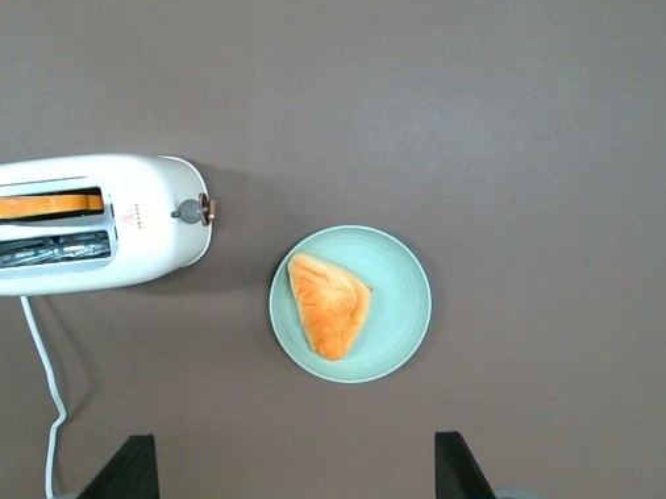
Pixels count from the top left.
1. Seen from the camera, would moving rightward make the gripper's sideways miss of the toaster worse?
yes
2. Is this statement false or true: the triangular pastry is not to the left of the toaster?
true
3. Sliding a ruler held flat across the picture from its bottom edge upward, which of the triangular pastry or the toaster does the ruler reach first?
the triangular pastry
